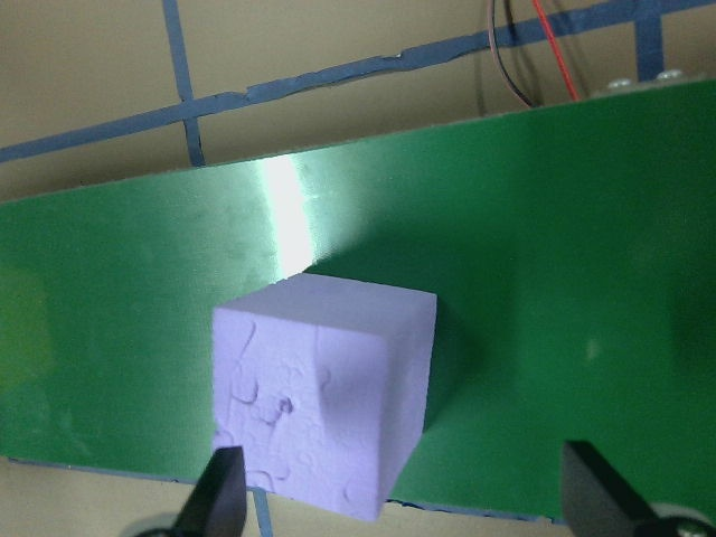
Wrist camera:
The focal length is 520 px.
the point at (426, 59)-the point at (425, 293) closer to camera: point at (425, 293)
